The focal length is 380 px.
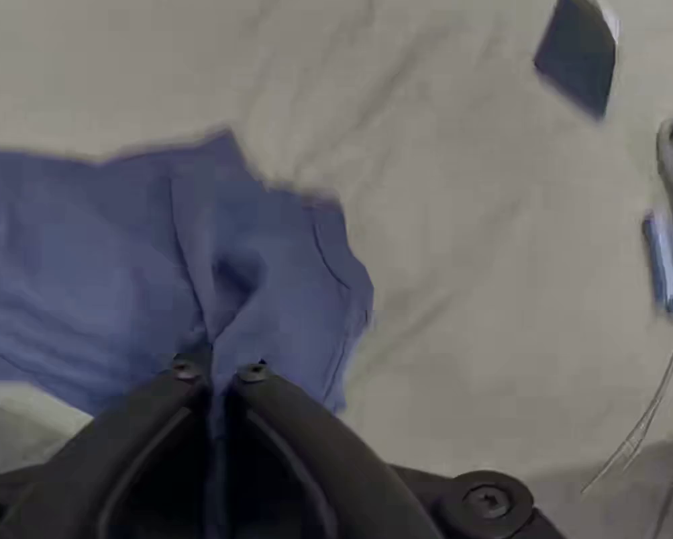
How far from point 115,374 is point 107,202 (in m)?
0.107

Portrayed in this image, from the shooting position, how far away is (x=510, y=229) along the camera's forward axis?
9.27 inches

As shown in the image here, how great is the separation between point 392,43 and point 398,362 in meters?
0.219

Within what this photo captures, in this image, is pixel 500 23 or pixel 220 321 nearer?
pixel 220 321

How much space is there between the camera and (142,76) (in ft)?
0.740

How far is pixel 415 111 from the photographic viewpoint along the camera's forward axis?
9.62 inches

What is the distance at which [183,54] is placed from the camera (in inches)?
9.19

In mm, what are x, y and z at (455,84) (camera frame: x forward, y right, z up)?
(253, 94, 125)

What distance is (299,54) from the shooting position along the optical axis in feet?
0.800

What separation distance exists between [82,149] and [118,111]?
0.038 m

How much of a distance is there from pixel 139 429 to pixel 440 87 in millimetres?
269

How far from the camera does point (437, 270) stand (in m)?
0.226

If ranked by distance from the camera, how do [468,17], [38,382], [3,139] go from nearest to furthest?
[38,382] → [3,139] → [468,17]

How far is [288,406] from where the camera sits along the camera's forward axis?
0.084 meters

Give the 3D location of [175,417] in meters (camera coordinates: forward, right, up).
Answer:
(0.075, -0.032, -0.034)

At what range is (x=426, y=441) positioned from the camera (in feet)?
0.680

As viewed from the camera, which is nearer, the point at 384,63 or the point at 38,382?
the point at 38,382

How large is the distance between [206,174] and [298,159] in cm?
5.7

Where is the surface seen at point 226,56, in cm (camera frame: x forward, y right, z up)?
(23.7, -7.4, 15.3)

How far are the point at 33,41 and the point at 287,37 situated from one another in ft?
0.778

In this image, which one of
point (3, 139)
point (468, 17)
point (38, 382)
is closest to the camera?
point (38, 382)

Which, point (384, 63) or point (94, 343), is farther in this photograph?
point (384, 63)

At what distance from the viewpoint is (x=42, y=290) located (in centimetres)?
17.4
